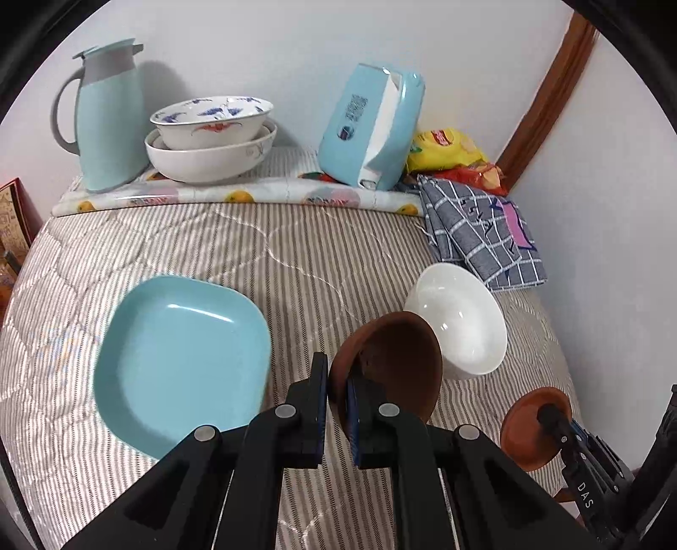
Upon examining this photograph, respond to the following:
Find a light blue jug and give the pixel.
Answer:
(108, 119)

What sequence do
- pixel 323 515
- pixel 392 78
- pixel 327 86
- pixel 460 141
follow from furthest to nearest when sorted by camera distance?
1. pixel 460 141
2. pixel 327 86
3. pixel 392 78
4. pixel 323 515

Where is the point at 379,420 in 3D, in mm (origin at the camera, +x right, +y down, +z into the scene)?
(14, 38, 72)

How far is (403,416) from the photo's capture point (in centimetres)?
7.2

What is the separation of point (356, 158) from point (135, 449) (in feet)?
1.373

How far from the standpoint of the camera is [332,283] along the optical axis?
0.928 feet

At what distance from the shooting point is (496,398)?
9.98 inches

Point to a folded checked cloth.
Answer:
(478, 233)

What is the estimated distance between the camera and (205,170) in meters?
0.263

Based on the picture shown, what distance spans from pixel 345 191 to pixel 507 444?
343 millimetres

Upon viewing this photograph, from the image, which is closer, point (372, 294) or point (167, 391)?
point (167, 391)

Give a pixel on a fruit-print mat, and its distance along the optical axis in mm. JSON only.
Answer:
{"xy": [237, 197], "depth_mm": 299}

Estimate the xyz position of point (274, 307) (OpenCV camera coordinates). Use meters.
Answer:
(-0.058, 0.013, 0.247)

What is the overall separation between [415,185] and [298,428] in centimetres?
43.2

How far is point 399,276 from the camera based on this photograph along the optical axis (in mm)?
315

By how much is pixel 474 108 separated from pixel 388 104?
0.325 metres

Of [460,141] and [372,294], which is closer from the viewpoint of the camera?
[372,294]

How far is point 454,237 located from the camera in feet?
1.077

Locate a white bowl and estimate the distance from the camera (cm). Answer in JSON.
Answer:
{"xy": [461, 317], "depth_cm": 27.0}

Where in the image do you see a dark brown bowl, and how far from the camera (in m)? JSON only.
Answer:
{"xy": [394, 364], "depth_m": 0.137}

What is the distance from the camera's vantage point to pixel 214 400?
0.573ft

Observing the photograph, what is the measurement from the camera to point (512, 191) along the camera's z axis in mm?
549
